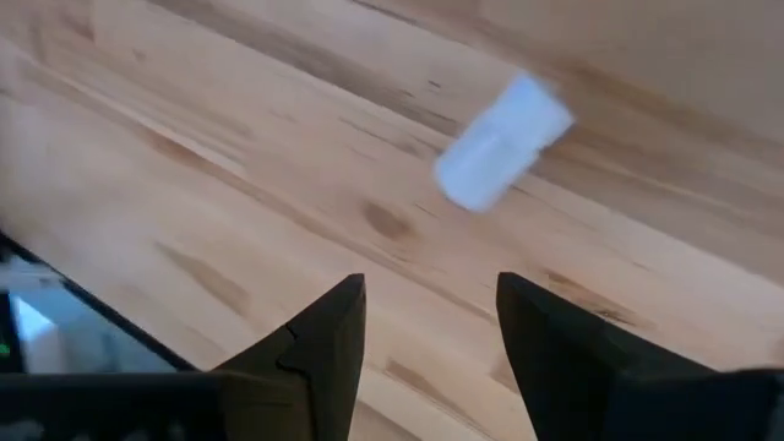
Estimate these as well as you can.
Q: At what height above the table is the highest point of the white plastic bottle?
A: It reaches 1.2 in.
